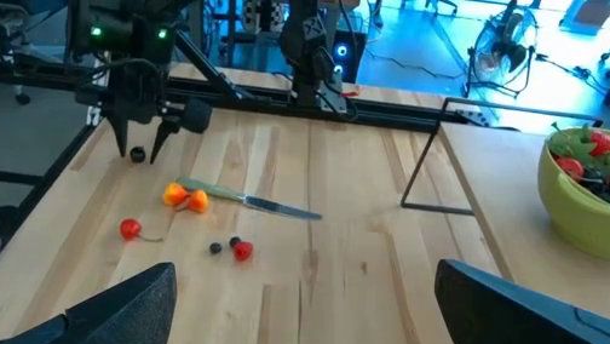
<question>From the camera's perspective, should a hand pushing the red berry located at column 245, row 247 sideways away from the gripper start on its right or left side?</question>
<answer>right</answer>
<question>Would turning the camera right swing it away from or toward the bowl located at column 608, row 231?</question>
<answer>toward</answer>
